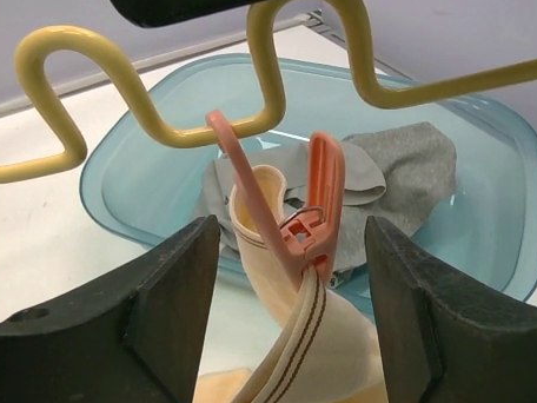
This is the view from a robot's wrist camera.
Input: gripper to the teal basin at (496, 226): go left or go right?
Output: right
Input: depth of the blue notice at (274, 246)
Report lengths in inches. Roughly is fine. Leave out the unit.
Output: can't see any blue notice
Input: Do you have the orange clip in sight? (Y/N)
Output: Y
